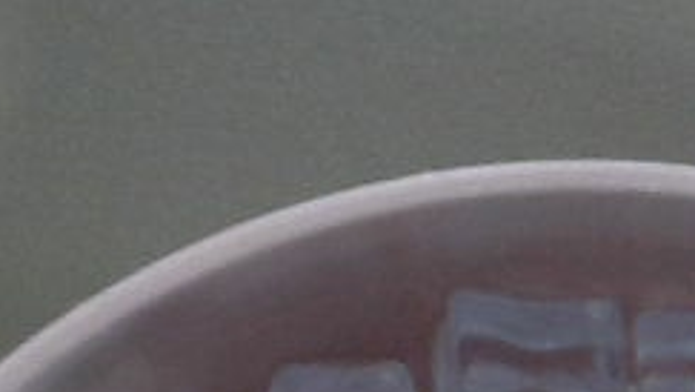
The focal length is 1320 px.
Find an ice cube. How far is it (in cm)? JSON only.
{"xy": [527, 370], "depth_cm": 18.6}
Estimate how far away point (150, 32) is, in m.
0.247
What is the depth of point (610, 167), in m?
0.145
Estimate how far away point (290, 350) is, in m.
0.190
